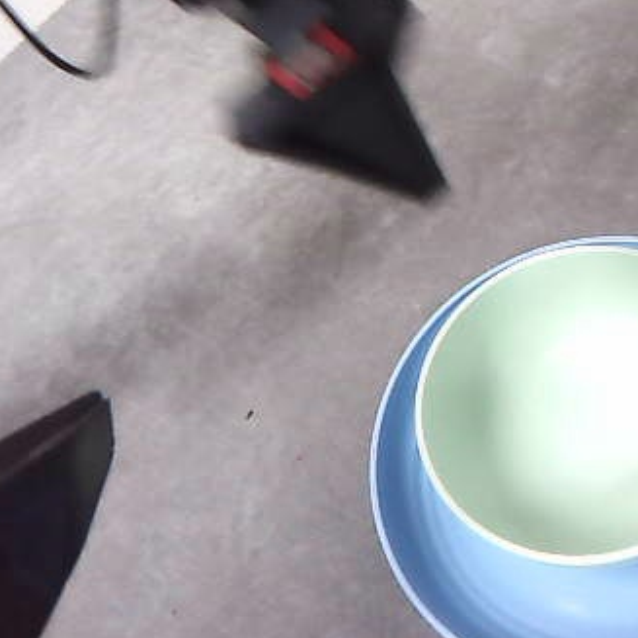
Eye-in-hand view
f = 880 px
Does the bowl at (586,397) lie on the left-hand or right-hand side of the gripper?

right

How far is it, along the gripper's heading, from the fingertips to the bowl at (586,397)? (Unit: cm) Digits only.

23.7

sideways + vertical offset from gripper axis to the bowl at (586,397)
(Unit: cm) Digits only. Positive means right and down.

6.8, 15.2

